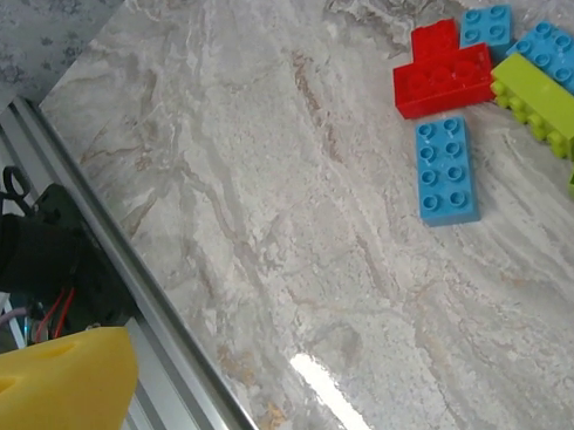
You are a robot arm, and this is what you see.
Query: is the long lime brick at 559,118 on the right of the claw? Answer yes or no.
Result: Yes.
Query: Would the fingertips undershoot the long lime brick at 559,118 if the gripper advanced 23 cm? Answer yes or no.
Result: No.
